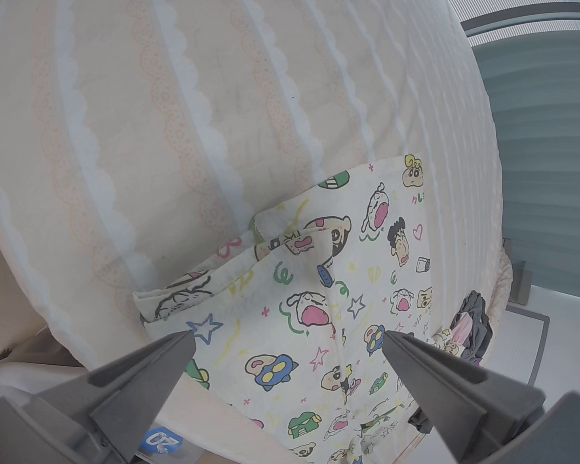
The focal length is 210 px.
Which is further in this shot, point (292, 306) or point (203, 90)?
point (292, 306)

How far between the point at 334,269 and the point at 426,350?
5.18 inches

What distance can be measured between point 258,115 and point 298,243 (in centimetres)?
10.3

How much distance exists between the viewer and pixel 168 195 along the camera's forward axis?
0.117 m

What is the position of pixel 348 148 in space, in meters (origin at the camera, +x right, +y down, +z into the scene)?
(0.058, -0.082, 0.189)

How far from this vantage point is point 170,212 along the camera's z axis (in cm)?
11.9

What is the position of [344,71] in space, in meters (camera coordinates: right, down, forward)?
(0.057, -0.168, 0.179)

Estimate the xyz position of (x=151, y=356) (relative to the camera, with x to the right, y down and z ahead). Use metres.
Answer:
(-0.050, 0.044, 0.057)

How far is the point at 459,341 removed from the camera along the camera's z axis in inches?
16.46

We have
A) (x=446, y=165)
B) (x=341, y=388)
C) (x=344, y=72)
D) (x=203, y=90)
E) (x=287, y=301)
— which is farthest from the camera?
(x=446, y=165)

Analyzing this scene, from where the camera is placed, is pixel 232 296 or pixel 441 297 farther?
pixel 441 297

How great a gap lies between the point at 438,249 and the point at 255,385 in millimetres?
365

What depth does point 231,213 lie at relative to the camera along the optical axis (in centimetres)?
13.9

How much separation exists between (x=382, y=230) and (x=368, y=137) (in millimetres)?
106

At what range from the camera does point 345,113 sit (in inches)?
7.21

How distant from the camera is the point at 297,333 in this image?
0.167 metres

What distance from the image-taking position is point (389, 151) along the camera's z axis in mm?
223

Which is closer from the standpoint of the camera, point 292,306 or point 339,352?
point 292,306

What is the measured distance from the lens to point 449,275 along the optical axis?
0.378m

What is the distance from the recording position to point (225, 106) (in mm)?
129

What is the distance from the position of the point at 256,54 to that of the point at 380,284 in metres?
0.273

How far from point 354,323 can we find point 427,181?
0.239 metres

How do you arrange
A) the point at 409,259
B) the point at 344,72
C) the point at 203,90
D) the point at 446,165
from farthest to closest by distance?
the point at 446,165 > the point at 409,259 > the point at 344,72 > the point at 203,90
